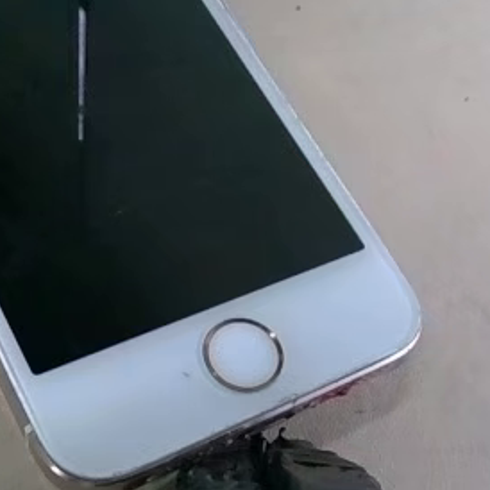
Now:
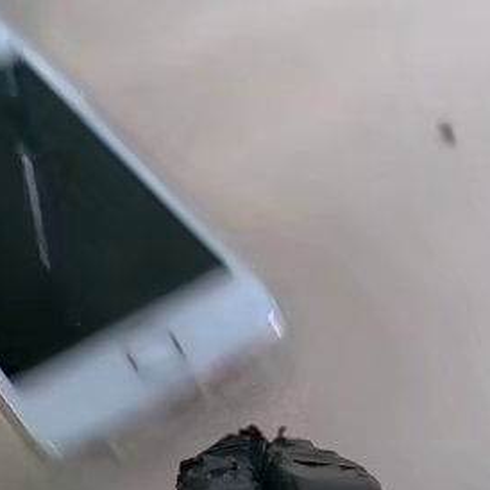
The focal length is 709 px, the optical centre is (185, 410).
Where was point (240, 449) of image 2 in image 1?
on the gripper
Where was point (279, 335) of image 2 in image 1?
moved
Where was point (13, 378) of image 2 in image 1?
moved
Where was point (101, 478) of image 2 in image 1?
out of view
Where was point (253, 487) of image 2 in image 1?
on the gripper
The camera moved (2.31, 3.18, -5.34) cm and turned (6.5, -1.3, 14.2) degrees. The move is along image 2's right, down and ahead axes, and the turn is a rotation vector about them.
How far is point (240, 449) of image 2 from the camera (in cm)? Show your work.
Same point in image 1: it moves with the camera, so can't triangulate
Depth by eye ≈ 9.1 cm
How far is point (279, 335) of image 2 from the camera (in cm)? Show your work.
Same point in image 1: it moved, so can't triangulate
Depth by eye ≈ 14.9 cm
